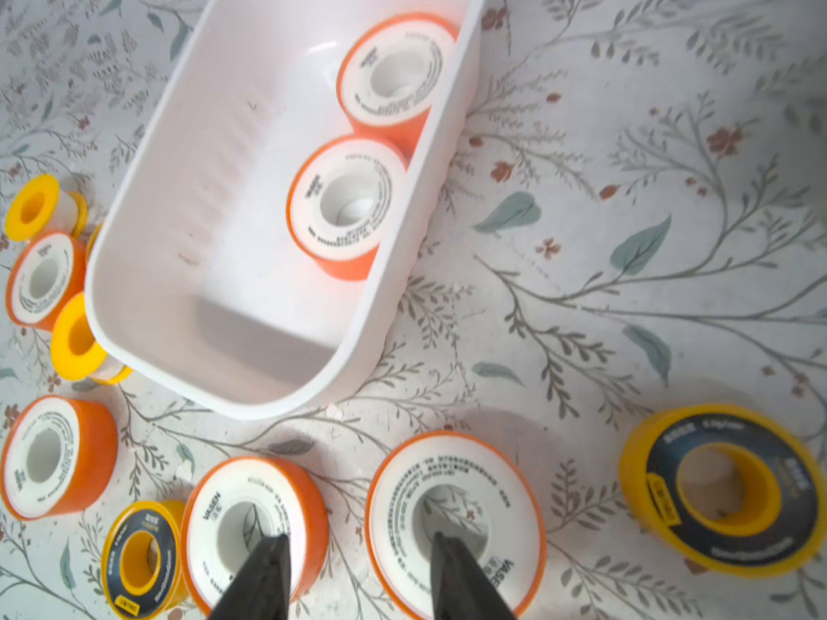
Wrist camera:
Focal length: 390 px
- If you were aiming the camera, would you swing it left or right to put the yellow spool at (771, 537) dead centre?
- Right
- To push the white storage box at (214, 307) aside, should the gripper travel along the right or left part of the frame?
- Left
